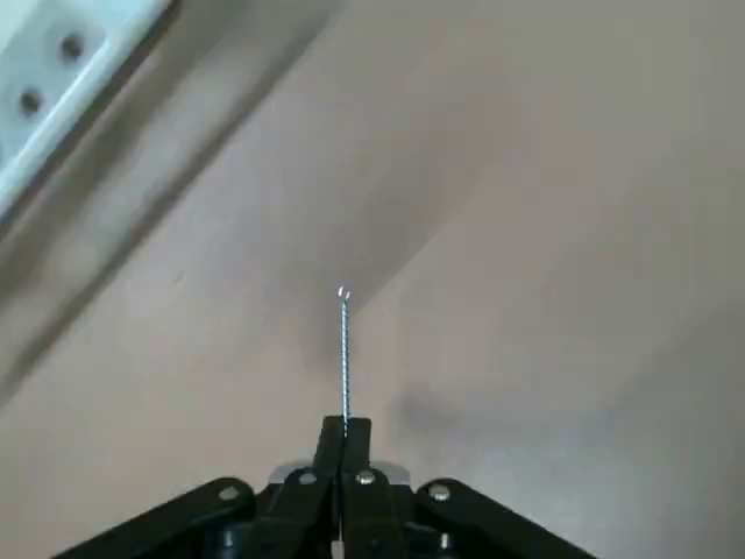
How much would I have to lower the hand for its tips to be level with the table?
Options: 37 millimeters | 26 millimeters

37 millimeters

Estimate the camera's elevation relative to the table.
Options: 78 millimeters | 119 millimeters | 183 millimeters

183 millimeters

